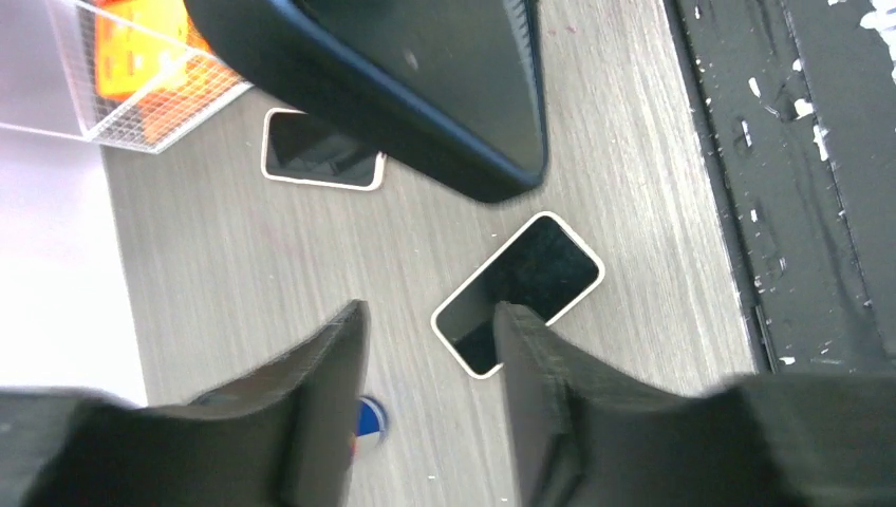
Input: What's the distance between the gripper's fingertips and the case at (423,85)?
Output: 9.1 cm
